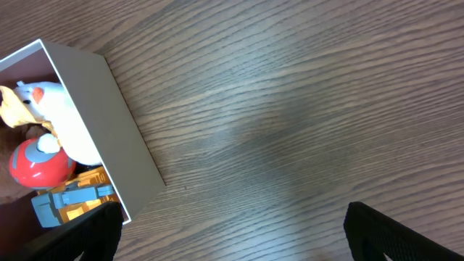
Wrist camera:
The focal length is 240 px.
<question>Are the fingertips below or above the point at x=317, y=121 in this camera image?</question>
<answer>below</answer>
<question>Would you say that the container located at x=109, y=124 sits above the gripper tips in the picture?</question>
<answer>yes</answer>
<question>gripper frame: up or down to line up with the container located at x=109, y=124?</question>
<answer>down</answer>
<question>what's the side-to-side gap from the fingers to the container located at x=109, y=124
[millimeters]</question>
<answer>left 132</answer>
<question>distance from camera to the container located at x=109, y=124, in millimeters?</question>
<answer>253</answer>
